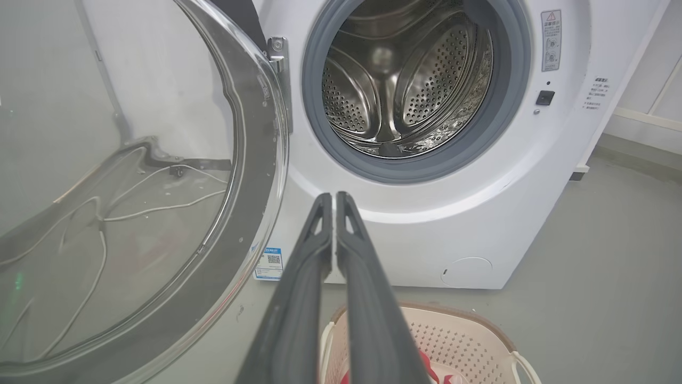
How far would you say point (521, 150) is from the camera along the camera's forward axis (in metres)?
0.449

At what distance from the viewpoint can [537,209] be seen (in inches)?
19.55

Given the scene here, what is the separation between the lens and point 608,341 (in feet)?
1.835

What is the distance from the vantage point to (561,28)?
348mm

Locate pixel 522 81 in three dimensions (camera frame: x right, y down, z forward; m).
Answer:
(0.276, -0.154, 0.389)

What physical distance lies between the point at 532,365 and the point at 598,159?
136.0 centimetres

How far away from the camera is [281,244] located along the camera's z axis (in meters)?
0.565

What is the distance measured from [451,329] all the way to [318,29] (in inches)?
21.54

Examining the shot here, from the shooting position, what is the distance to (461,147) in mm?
463

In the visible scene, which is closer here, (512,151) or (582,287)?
(512,151)

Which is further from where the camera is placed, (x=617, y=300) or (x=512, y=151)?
(x=617, y=300)

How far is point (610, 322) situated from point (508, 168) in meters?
0.533

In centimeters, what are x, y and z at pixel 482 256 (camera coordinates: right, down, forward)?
(31.5, 16.2, 57.4)

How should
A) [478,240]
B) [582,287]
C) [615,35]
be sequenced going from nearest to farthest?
[615,35]
[478,240]
[582,287]

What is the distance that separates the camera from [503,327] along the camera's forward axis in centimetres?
58.8

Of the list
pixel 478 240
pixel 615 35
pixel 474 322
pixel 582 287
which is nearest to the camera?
pixel 615 35

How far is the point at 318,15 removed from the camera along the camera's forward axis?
0.356m

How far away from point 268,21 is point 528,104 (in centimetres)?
41.5

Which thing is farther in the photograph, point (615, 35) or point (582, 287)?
point (582, 287)

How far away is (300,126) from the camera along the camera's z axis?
1.450 feet

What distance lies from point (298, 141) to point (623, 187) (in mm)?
1494

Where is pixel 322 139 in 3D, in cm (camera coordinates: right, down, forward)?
(-3.2, -7.6, 45.5)

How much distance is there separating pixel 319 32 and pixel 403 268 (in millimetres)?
503
